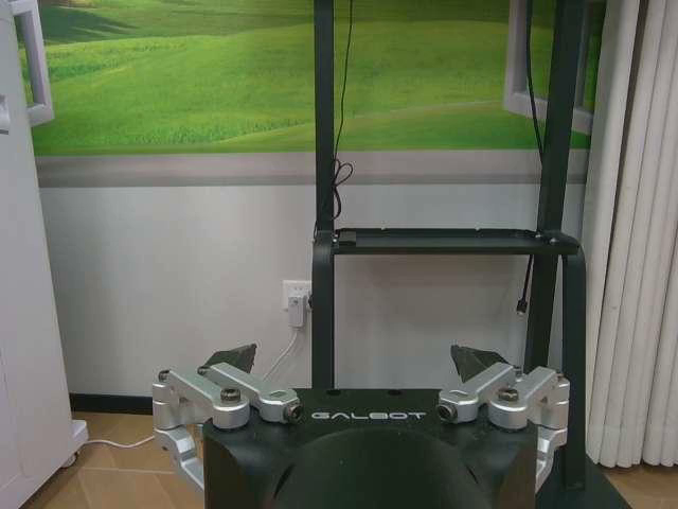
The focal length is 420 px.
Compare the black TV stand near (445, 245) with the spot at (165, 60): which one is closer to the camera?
the black TV stand near (445, 245)
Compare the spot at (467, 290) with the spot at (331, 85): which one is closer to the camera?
the spot at (331, 85)
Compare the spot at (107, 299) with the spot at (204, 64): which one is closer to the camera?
the spot at (204, 64)
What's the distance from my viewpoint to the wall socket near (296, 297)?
about 111.9 cm
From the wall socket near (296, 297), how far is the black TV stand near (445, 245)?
about 47.4 cm
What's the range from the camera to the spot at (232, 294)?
about 116.0 cm
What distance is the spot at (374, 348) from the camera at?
about 115.8 cm
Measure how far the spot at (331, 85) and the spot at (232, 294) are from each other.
about 61.1 cm
